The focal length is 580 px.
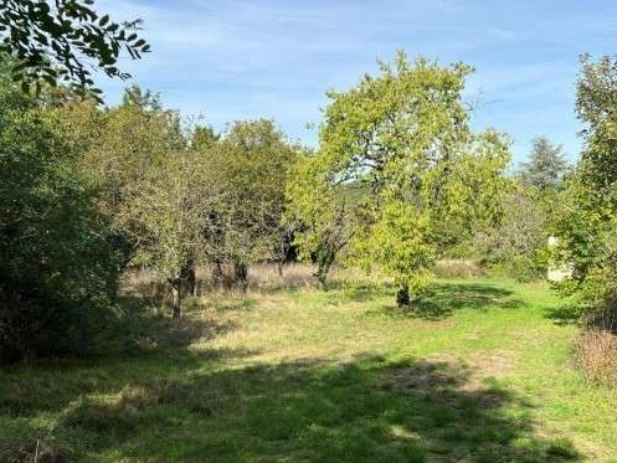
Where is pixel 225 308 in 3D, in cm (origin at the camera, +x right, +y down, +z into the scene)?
(-350, 322, 2420)

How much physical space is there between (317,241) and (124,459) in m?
15.3

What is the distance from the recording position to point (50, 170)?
45.9ft

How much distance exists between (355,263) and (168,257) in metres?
6.56

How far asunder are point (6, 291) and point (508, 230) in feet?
122

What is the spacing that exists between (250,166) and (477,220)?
52.1ft

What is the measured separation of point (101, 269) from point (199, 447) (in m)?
7.44

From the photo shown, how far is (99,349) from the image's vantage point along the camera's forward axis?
1630 cm

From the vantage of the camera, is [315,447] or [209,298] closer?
[315,447]

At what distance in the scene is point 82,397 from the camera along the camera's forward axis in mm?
11175

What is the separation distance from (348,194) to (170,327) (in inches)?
344

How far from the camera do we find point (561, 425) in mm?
9854

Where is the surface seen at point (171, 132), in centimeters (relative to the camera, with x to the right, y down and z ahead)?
(-718, -523, 2995)

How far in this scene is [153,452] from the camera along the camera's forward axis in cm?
856

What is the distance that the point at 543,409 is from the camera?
10690mm

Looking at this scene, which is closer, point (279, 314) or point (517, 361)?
point (517, 361)

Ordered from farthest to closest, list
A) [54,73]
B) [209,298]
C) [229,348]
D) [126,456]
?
[209,298] → [229,348] → [126,456] → [54,73]

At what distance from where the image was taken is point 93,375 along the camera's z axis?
518 inches

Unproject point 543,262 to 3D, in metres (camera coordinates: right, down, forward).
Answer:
(8.25, 1.08, 20.40)

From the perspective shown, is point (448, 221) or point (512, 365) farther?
point (448, 221)

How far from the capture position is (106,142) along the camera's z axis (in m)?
26.2

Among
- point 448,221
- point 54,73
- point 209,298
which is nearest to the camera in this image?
point 54,73

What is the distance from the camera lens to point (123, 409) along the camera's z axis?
10266mm
